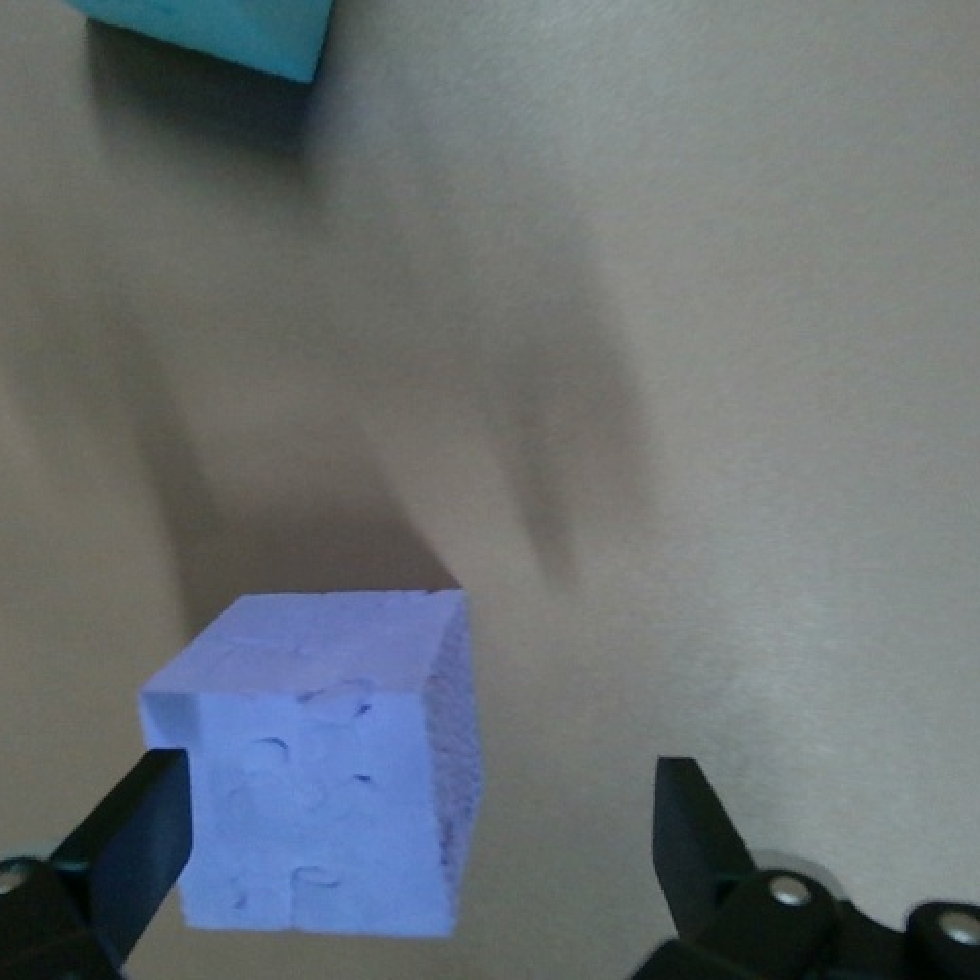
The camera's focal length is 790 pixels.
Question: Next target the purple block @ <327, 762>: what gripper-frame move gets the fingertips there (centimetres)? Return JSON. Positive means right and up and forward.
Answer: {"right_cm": -2.0, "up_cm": 0.8, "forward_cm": -0.1}

